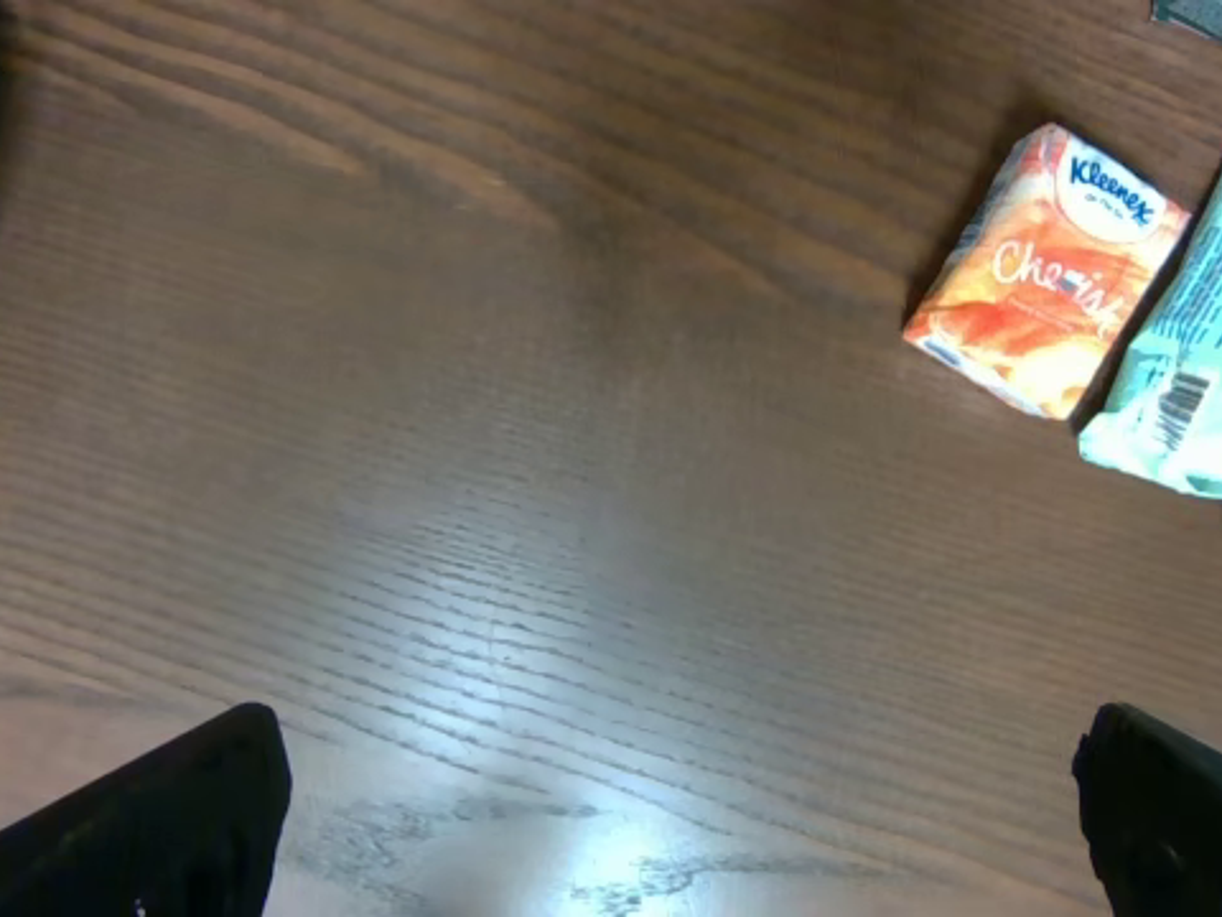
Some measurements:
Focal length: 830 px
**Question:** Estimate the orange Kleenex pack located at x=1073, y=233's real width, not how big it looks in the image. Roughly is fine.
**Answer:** Roughly 2 in.

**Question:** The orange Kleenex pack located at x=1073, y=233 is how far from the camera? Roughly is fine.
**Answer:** Roughly 9 in.

